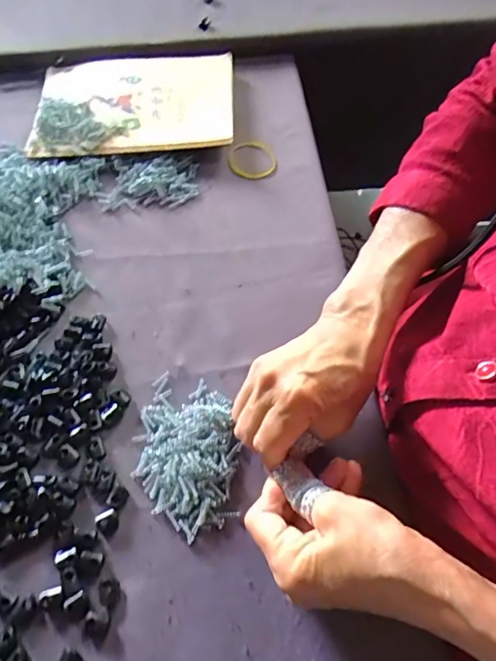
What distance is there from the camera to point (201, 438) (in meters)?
0.34

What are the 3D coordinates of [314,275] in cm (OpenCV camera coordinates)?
(5.7, -4.8, 42.2)

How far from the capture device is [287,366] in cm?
29.9

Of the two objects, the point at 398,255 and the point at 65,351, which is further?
the point at 65,351

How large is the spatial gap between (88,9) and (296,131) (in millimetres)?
395

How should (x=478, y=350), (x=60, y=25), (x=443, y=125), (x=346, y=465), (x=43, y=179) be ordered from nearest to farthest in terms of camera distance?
(x=478, y=350) < (x=346, y=465) < (x=443, y=125) < (x=43, y=179) < (x=60, y=25)

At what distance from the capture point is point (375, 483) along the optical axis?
363 mm

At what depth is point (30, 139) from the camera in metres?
0.48

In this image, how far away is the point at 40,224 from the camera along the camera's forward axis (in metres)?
0.42

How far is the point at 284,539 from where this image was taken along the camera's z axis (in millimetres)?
273

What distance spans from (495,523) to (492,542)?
0.45 inches

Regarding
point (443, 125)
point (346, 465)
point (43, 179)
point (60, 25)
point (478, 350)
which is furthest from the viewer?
point (60, 25)

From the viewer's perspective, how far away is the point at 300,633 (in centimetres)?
29.5

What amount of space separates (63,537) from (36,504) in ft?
0.09

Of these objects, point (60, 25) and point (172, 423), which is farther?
point (60, 25)

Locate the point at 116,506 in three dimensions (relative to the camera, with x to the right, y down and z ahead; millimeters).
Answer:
(-89, 119, 319)

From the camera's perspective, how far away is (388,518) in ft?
0.87

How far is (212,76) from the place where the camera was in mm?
527

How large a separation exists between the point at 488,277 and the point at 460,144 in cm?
11.9

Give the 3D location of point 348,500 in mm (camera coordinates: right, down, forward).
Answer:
(55, 95, 273)

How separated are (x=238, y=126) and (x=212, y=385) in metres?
0.28

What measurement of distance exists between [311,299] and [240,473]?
16.0 centimetres

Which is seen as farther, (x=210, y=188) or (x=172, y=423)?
(x=210, y=188)
